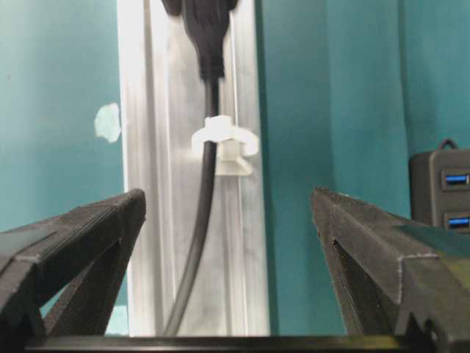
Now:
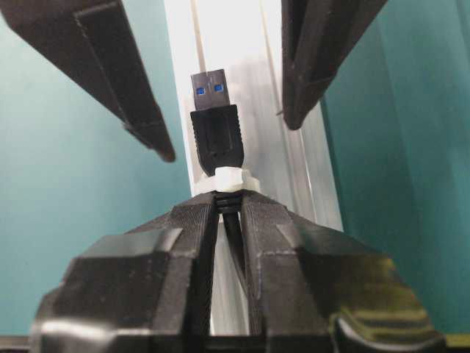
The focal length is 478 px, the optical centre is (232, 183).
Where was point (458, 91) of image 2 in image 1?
out of view
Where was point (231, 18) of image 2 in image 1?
out of view
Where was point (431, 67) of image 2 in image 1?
out of view
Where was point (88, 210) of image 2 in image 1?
out of view
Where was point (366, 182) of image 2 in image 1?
out of view
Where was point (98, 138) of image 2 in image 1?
out of view
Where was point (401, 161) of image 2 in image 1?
out of view
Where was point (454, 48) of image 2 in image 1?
out of view
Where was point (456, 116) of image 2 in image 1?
out of view
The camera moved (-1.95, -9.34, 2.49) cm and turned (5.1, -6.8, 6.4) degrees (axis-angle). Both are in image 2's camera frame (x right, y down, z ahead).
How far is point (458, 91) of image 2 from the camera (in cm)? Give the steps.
In image 1: out of view, so can't triangulate
Depth ≈ 23.5 cm
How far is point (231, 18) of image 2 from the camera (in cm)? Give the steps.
In image 1: out of view, so can't triangulate
Depth ≈ 22.2 cm
